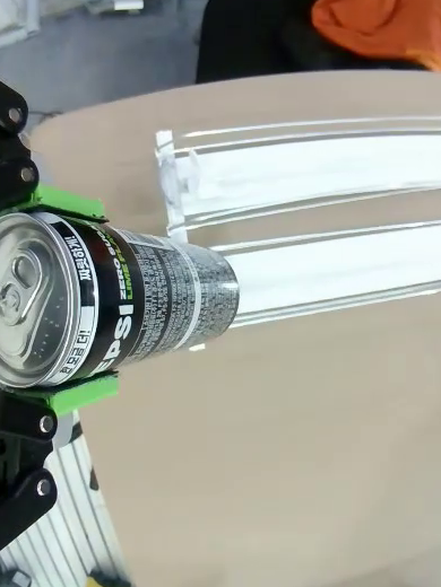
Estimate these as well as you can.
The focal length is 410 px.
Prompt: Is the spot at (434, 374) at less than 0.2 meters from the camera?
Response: Nope.

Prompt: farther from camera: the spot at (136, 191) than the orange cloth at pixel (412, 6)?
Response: Nope.

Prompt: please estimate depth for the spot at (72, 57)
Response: 1.293 meters.

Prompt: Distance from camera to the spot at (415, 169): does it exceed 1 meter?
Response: Nope.

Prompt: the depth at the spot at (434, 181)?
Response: 0.444 meters.

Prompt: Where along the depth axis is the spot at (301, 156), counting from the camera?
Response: 0.440 meters.

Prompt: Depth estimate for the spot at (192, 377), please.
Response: 0.461 meters.

